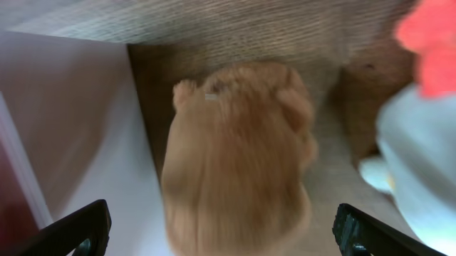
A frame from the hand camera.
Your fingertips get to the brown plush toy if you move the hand 0.007 m right, 0.018 m up and 0.019 m forward.
